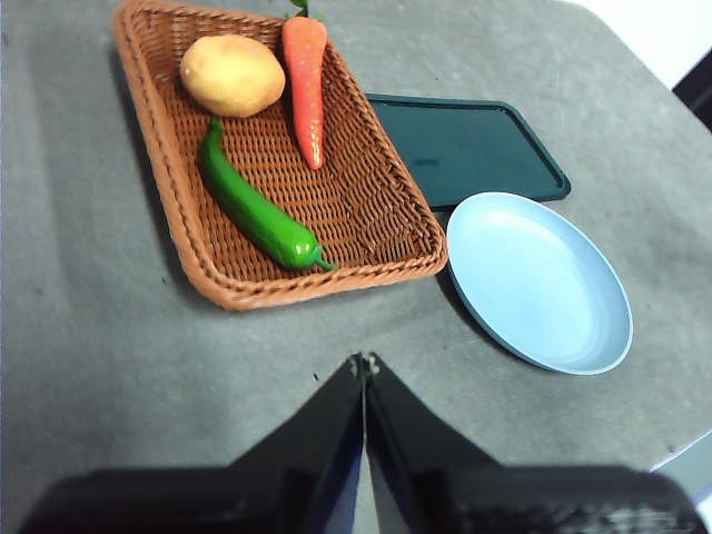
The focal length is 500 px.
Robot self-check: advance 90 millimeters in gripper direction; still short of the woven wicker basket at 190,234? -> Yes
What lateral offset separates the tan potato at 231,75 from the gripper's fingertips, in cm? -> Left by 10.5 centimeters
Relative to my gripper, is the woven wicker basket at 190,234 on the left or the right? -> Left
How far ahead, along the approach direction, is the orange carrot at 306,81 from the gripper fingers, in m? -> 0.369 meters
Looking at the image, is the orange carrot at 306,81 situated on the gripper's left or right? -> Left
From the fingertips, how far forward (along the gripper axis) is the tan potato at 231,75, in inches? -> 12.7 inches
